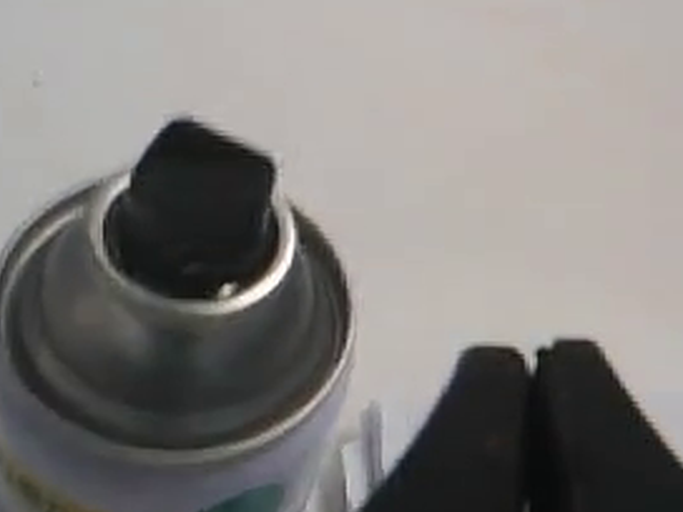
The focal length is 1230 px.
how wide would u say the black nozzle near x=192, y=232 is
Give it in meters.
0.024 m

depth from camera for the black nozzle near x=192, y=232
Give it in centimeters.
18.5 cm

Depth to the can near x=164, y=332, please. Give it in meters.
0.188 m

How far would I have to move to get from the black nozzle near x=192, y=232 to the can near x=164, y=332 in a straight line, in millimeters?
16 mm

